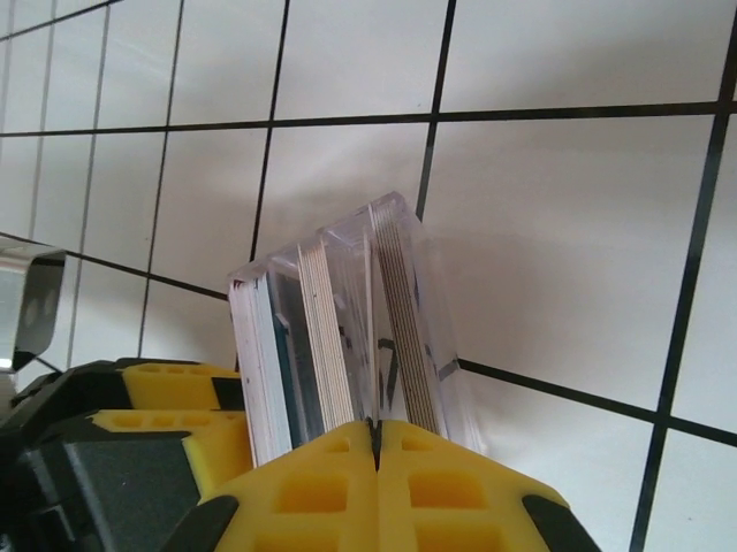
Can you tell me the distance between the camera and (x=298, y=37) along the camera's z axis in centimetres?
23.9

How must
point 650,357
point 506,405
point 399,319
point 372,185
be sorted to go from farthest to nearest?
point 372,185 → point 506,405 → point 650,357 → point 399,319

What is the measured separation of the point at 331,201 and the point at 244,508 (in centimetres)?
17.7

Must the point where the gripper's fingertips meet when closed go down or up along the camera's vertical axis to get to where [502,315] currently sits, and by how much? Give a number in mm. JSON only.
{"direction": "up", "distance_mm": 21}

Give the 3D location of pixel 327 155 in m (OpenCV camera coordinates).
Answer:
(-0.020, -0.062, 0.226)

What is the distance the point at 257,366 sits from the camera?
0.17 m

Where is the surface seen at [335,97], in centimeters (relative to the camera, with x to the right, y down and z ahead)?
(-1.6, -9.1, 22.4)

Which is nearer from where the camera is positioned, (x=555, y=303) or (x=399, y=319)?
(x=399, y=319)

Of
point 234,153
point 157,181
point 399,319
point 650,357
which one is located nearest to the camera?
point 399,319

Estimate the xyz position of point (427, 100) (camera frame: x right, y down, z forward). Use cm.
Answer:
(2.6, -7.8, 19.6)

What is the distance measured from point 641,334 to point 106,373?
21.7 cm

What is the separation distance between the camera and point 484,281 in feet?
0.59

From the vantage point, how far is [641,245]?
15.0cm

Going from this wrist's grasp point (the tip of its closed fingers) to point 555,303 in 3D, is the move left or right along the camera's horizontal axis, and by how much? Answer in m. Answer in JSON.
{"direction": "right", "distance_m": 0.066}

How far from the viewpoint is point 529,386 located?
0.555 ft

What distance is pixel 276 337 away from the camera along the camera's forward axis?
0.545 feet

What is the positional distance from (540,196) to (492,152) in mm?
27

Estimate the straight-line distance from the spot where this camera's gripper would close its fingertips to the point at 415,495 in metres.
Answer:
0.03

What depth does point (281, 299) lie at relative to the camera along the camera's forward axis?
16.9cm

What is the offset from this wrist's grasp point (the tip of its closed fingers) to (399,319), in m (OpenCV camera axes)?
(0.005, -0.025, 0.017)

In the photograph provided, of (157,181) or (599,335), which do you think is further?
(157,181)

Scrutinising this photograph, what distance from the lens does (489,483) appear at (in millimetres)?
66

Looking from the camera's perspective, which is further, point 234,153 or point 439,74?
point 234,153

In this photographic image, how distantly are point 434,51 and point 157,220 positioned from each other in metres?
0.21

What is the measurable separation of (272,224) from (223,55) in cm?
11.5

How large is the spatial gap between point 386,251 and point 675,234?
0.333ft

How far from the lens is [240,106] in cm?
26.3
